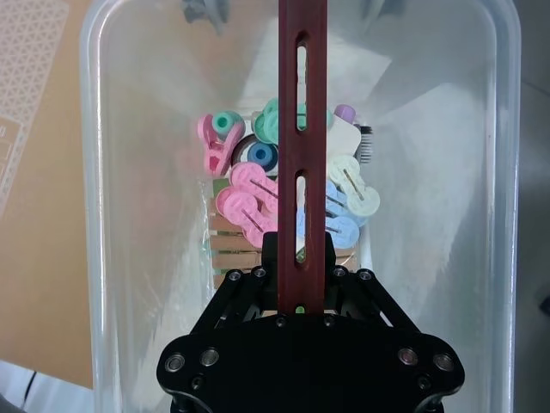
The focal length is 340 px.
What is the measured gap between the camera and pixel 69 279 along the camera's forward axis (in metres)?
0.433

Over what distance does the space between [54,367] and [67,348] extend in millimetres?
33

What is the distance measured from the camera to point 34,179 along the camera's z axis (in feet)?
1.350

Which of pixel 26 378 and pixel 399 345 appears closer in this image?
pixel 399 345

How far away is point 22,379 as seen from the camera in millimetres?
576

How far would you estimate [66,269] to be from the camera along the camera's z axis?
431 mm

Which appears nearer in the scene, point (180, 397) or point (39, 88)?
point (180, 397)

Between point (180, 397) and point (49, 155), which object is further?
point (49, 155)

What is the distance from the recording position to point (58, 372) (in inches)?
17.66

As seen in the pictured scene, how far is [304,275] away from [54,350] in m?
0.462

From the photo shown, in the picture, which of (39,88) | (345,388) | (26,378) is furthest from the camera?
(26,378)

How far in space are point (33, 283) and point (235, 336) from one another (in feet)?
1.435

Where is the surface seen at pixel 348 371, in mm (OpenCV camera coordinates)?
(23, 51, 104)

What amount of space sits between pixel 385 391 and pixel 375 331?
0.022m

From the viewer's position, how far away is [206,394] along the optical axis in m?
0.098

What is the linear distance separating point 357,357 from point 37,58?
48.3 centimetres

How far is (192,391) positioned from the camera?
99 millimetres

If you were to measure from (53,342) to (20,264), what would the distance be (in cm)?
11.2

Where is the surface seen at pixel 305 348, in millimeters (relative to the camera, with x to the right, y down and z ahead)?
(11, 47, 112)

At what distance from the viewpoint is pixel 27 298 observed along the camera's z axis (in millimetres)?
436

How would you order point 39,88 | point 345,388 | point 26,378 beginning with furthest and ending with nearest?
point 26,378 > point 39,88 > point 345,388

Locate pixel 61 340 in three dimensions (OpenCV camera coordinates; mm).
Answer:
(-283, 178, 444)

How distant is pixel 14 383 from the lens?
57.0 cm
